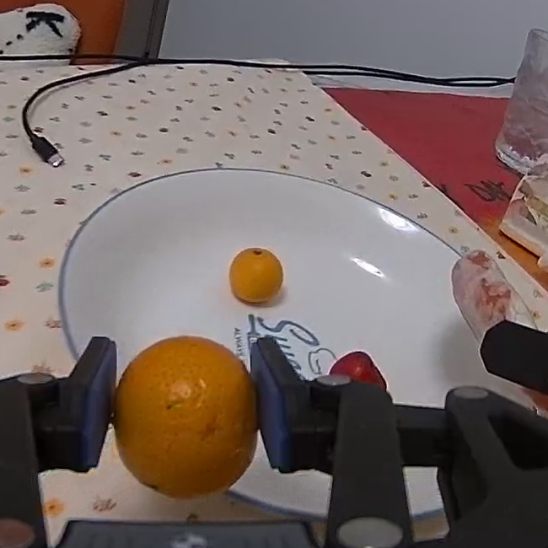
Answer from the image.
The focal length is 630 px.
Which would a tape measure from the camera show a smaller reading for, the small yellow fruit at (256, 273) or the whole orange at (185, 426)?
the whole orange
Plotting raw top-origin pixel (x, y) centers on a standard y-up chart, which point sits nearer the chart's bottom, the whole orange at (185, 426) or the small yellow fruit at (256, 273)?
the small yellow fruit
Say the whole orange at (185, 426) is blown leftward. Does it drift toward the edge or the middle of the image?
the edge
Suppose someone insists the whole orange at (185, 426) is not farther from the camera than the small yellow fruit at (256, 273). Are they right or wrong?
right
